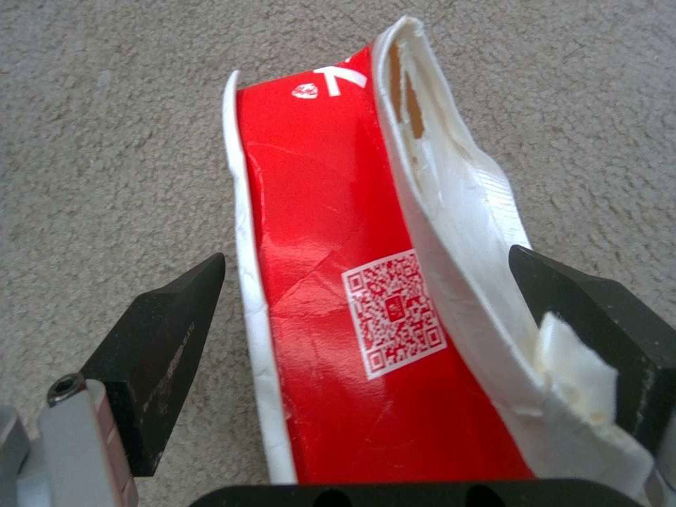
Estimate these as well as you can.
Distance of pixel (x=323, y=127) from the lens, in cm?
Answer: Approx. 12.4cm.
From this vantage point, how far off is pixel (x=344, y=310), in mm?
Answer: Approx. 107mm.
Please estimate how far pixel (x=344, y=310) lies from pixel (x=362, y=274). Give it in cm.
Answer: Approx. 1.0cm.
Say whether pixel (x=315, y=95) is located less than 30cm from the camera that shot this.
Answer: Yes.
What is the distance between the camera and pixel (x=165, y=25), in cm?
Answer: Approx. 15.2cm.
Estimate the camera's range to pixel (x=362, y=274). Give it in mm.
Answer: Approx. 109mm.
